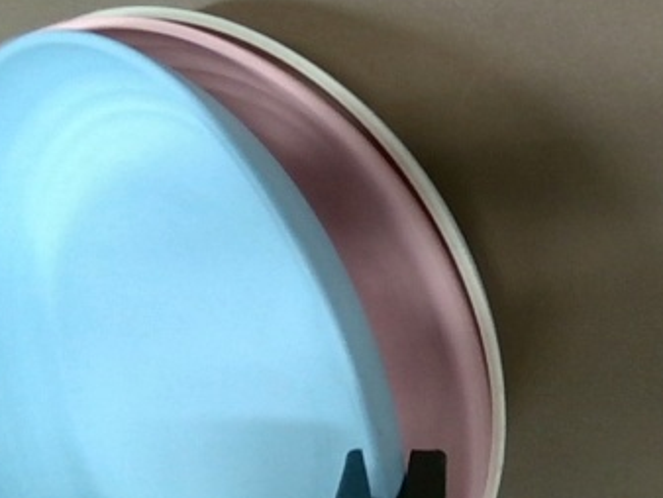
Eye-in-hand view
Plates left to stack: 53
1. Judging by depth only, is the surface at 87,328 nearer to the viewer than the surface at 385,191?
No.
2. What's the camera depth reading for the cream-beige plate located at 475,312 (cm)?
18.4
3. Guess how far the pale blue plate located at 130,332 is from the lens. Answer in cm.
24.6
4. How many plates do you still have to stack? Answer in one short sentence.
I still have 53 plates to stack.
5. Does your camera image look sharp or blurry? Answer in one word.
Blurry
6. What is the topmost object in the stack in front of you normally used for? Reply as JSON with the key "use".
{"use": "serving food"}
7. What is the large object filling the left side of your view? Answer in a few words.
A light blue plate
